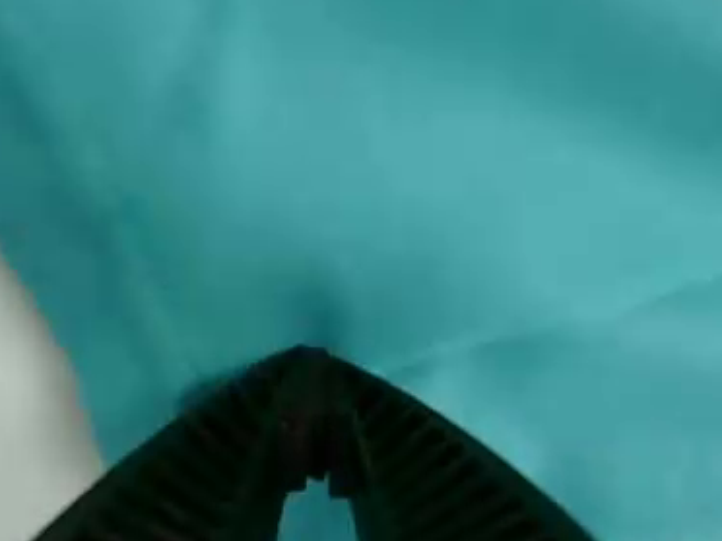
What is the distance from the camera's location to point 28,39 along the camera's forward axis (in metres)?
0.129

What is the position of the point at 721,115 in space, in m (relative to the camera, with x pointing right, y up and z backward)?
(0.057, 0.025, -0.139)

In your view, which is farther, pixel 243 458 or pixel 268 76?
pixel 268 76

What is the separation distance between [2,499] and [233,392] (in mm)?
67

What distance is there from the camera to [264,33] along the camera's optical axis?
13.1cm

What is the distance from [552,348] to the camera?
0.148 meters

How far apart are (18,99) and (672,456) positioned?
12.4 centimetres

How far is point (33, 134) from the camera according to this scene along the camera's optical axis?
13.5cm

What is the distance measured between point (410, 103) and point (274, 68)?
2.2 cm

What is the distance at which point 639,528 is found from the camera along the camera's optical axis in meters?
0.161

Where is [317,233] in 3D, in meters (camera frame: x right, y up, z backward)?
(-0.007, 0.006, -0.142)

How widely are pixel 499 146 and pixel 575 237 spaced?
20 mm

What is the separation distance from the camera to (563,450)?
0.153 meters

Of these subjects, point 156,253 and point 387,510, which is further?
point 156,253

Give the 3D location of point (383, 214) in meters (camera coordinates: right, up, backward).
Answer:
(0.004, 0.009, -0.142)

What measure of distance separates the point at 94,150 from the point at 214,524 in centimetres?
6.7

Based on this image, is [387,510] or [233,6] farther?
[233,6]

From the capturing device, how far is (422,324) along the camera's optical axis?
0.146 m

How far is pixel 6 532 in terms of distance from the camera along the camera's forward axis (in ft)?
0.538

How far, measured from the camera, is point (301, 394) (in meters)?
0.120

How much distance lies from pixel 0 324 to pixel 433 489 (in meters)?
0.084
